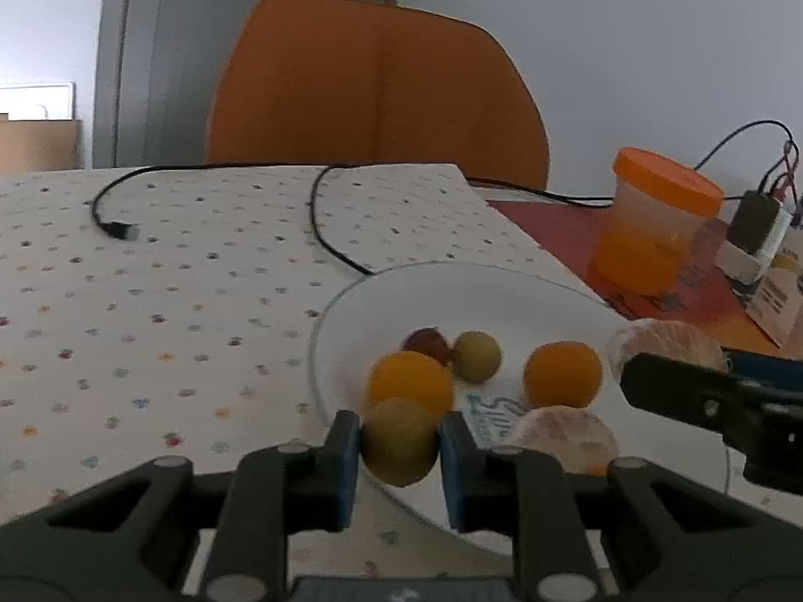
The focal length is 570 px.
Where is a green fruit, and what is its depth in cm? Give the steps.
Position in the image: (398, 429)
Edges: (399, 398), (399, 486)
Apparent size = 486 - 398 = 88 px
Real size ≈ 2.3 cm
Distance = focal length × real size / apparent size = 570 × 2.3 / 88 = 14.9 cm
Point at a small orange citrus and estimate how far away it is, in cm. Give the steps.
Position in the image: (406, 374)
Edges: (369, 374), (452, 390)
Apparent size = √((452 - 369)² + (390 - 374)²) = 85 px
Real size ≈ 3.7 cm
Distance = focal length × real size / apparent size = 570 × 3.7 / 85 = 24.8 cm
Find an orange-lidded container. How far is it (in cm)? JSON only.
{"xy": [663, 200], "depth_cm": 41.3}
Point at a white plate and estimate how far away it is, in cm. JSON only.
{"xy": [524, 313], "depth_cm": 33.3}
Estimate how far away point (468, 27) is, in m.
0.766
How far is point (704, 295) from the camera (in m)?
0.508
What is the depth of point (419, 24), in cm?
73.5
